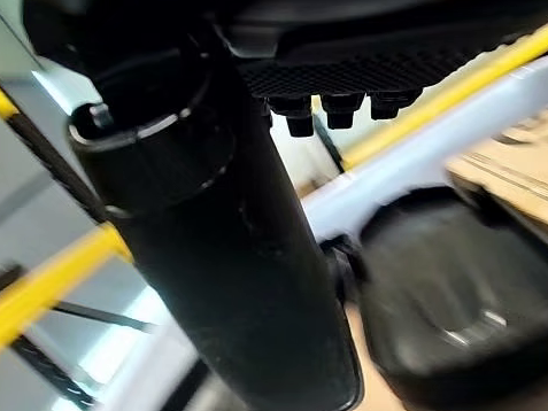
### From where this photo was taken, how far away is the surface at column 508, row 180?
Its depth is about 24.4 centimetres.

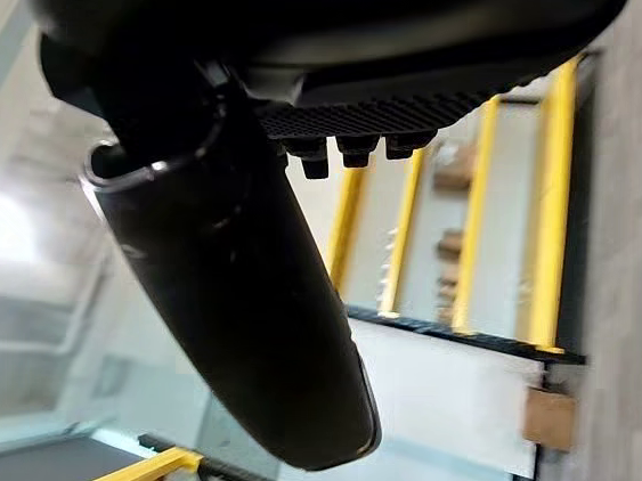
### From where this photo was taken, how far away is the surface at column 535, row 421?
Its depth is about 144.5 centimetres.

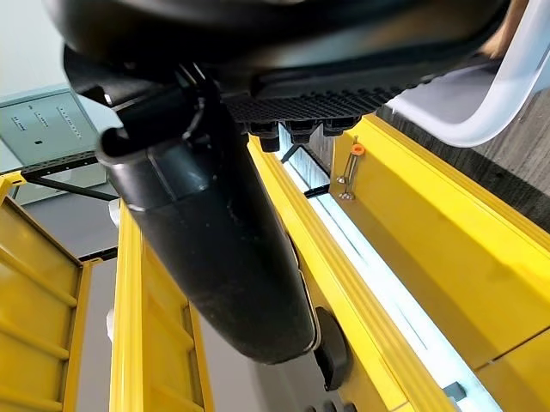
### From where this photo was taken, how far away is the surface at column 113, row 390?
Its depth is about 40.8 centimetres.

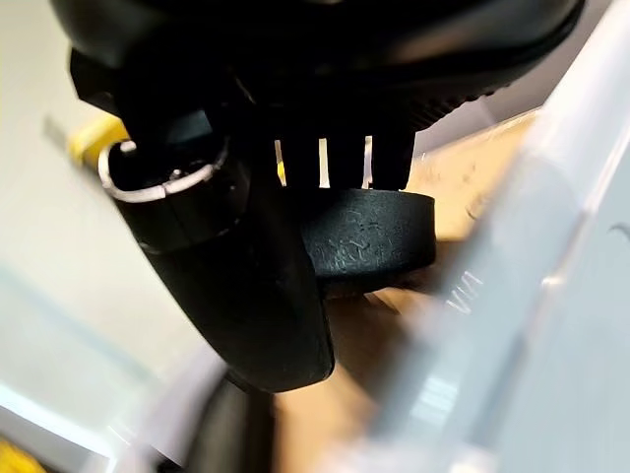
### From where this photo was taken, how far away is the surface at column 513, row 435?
Its depth is about 9.0 centimetres.

